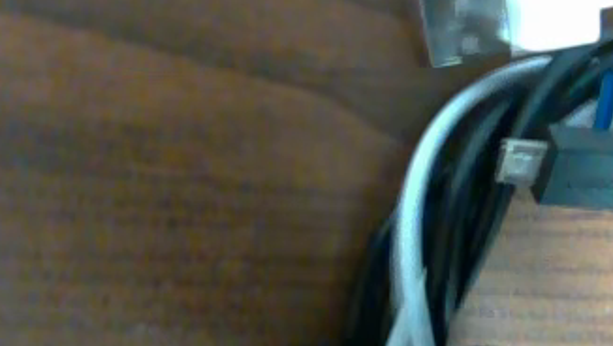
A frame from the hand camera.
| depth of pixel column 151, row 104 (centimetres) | 9.0 |
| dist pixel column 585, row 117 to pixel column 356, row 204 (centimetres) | 4.0 |
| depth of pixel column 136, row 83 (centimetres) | 8.9 |
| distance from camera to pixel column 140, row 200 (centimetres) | 9.1 |
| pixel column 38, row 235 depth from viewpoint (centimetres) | 9.0 |
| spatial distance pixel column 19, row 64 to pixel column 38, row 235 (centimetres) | 2.3 |
